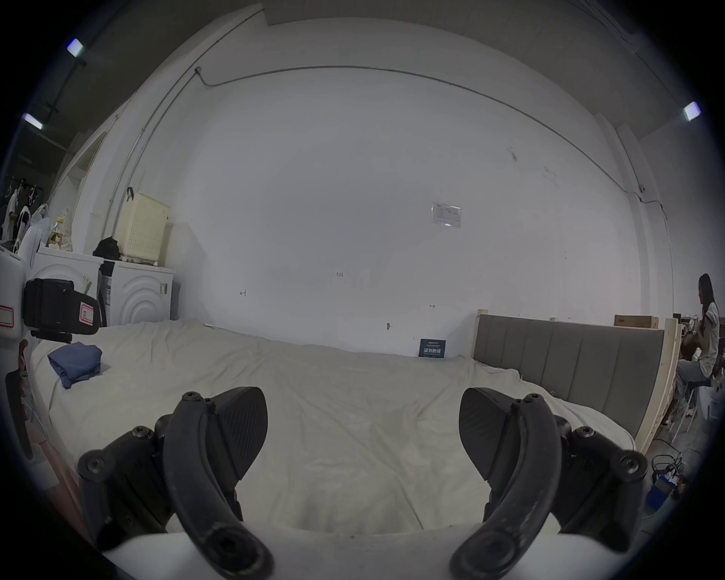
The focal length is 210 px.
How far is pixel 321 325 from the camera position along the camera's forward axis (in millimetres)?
1308

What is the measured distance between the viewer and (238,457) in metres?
0.061

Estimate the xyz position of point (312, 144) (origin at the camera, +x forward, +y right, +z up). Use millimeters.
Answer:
(1373, -381, 1113)

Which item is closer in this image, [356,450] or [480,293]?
[356,450]

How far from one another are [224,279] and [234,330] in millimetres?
367

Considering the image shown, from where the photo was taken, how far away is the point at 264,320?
4.267 feet

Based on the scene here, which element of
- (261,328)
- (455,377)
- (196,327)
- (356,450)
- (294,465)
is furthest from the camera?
(261,328)

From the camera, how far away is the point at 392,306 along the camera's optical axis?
1.328 m

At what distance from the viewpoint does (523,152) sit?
1429mm

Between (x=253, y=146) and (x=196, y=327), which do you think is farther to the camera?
(x=253, y=146)

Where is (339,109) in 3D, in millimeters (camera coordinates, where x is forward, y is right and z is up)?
(1396, -196, 1534)

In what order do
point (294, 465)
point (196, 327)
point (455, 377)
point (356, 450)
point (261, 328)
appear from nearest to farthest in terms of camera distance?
point (294, 465) < point (356, 450) < point (455, 377) < point (196, 327) < point (261, 328)

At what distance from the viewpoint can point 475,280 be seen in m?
1.350

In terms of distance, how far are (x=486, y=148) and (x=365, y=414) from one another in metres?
2.127

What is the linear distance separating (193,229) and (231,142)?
849 mm

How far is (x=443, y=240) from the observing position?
1.358m

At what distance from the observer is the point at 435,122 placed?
1412 mm

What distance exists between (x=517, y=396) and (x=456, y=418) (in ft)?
0.961

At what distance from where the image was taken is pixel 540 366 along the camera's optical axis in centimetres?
62.1

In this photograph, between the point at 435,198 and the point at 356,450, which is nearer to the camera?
the point at 356,450

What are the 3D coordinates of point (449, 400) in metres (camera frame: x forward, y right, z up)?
(0.612, 0.286, -0.364)

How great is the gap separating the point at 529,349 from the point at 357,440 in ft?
2.625

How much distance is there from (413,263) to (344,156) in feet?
3.053
